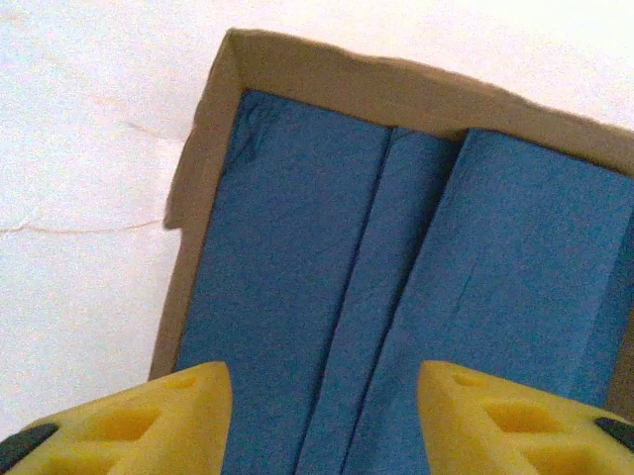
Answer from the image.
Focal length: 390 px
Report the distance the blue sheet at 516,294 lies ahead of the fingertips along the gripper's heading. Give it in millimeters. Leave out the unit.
81
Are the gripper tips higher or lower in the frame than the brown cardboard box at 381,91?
lower
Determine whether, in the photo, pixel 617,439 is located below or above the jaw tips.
below
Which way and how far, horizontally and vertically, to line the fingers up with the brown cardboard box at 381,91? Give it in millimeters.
right 20 / up 59
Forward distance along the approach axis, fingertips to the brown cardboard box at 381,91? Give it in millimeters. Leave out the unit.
70
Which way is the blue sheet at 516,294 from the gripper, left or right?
right
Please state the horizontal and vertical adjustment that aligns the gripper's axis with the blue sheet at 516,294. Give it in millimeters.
right 89 / down 29
